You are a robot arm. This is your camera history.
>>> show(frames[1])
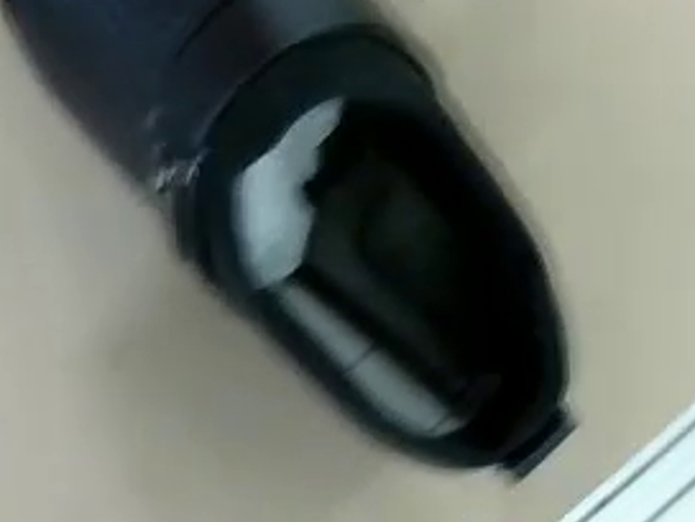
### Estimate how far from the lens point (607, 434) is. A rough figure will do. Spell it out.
Thirty-three centimetres.

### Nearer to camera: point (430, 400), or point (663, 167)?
Point (430, 400).

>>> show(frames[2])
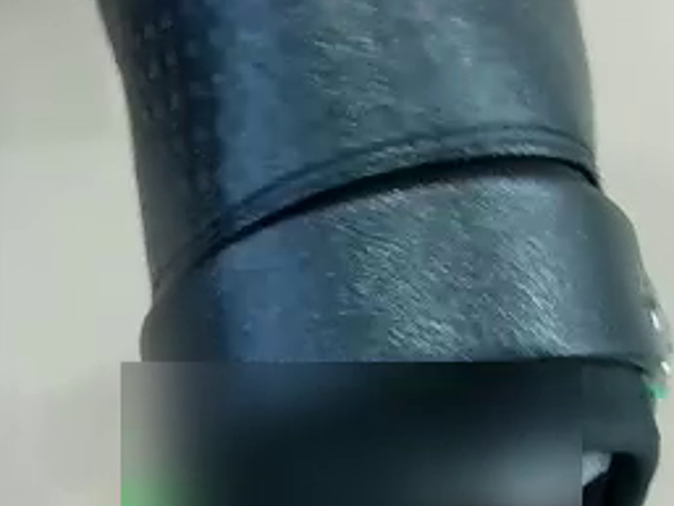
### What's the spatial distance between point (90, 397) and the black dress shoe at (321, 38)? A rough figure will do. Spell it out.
Twenty-two centimetres.

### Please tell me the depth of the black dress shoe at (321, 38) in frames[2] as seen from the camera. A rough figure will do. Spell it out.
Eleven centimetres.

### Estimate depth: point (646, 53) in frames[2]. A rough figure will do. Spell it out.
Thirty-three centimetres.

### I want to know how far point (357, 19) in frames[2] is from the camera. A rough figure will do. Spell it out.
Eleven centimetres.

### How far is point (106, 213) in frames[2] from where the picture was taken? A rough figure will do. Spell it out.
Thirty centimetres.

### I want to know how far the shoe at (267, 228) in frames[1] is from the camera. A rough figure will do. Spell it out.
Twenty-two centimetres.

